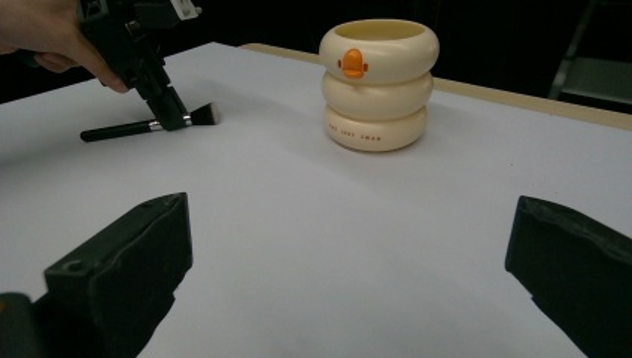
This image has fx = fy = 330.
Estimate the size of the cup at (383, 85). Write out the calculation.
Real span ≈ 9.8 cm
Opposite edges: (321, 85), (433, 85)
Apparent span = 433 - 321 = 112 px
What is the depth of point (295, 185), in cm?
27.2
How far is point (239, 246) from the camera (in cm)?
22.3
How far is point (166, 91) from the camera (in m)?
0.348
